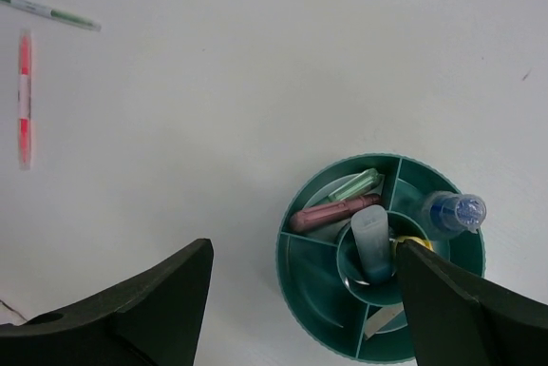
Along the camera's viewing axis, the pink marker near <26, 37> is 0.40 m out.
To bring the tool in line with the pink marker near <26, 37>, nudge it left.
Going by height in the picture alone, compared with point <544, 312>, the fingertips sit higher.
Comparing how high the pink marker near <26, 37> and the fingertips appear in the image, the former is higher.
